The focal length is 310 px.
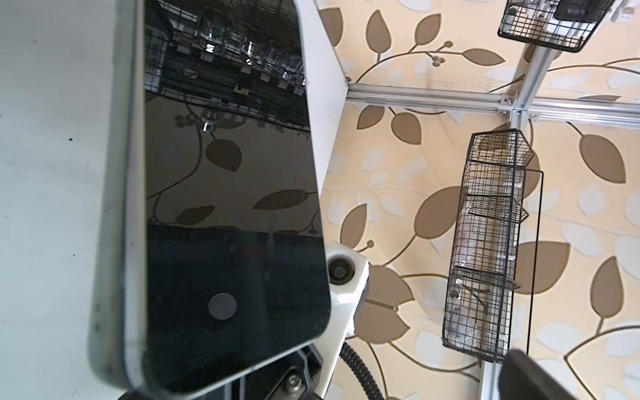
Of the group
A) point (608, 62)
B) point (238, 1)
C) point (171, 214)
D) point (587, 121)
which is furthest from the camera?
point (587, 121)

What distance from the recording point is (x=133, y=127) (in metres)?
0.077

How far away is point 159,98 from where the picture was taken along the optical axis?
0.266 ft

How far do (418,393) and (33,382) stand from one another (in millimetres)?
580

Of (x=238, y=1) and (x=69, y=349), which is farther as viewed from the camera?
(x=69, y=349)

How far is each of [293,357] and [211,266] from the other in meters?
0.086

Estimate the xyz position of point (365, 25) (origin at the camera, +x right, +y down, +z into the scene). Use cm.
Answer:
(9.5, -33.1, 61.8)

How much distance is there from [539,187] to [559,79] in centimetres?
21.0

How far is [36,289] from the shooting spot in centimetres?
26.2

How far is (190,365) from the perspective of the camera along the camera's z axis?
3.18 inches

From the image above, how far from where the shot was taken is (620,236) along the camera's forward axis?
55.4 cm

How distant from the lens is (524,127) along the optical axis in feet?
2.148

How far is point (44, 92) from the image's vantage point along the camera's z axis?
243 mm

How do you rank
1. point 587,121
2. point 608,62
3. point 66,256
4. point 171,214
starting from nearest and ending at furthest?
1. point 171,214
2. point 66,256
3. point 608,62
4. point 587,121

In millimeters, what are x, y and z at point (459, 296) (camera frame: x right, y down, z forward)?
(240, 154, 517)

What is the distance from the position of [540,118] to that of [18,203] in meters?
0.843

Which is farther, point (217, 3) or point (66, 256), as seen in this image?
point (66, 256)

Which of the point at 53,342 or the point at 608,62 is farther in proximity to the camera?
the point at 608,62

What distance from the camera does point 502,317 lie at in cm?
55.9

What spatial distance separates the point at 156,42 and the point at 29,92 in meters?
0.223

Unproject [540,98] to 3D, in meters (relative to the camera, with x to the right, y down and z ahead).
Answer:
(0.493, -0.212, 0.642)

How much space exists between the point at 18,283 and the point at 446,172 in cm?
69.8

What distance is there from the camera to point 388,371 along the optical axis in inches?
25.14
